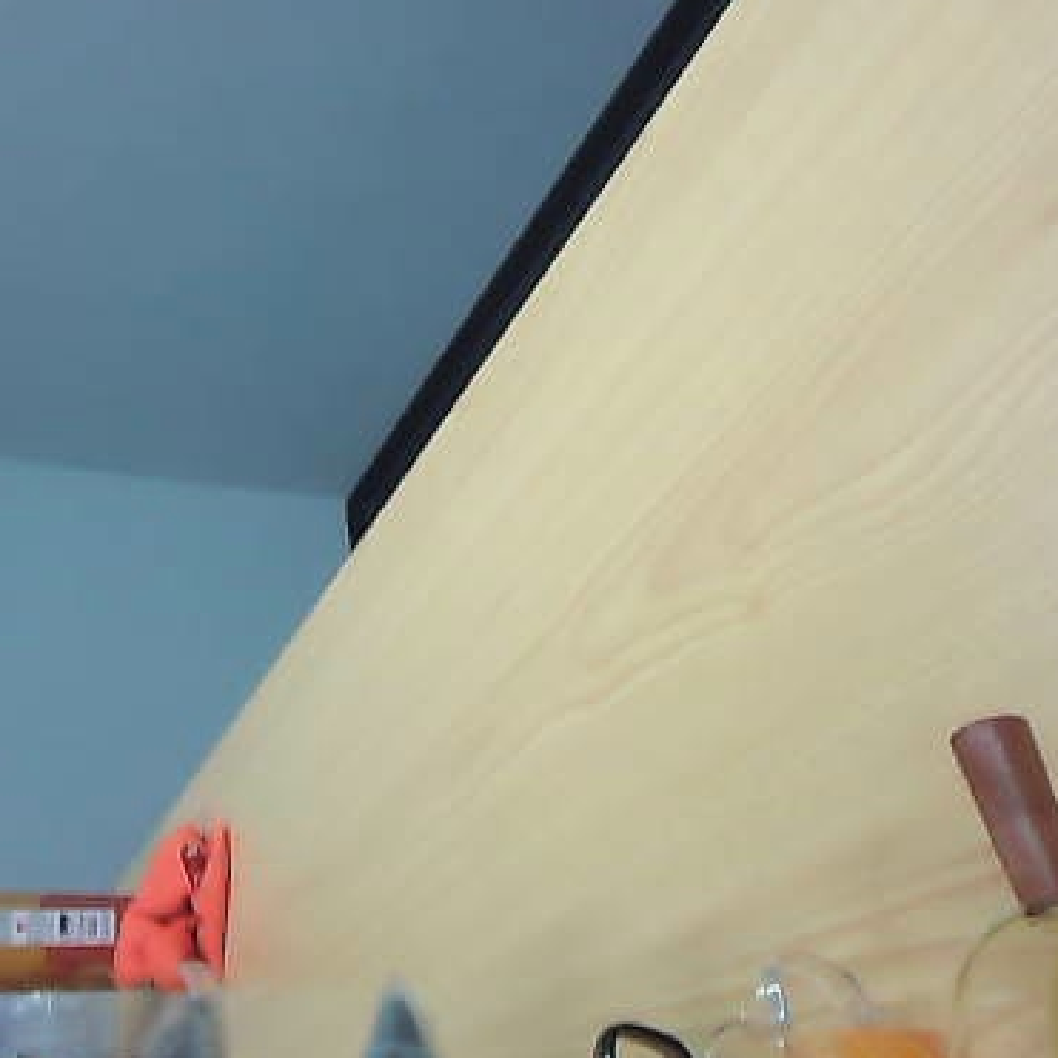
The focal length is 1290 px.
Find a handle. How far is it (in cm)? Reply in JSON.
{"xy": [996, 748], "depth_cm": 30.8}
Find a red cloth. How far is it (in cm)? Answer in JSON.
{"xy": [172, 922], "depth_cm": 104.3}
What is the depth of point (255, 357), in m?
2.280
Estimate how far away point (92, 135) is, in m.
1.804
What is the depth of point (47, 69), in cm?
170.2
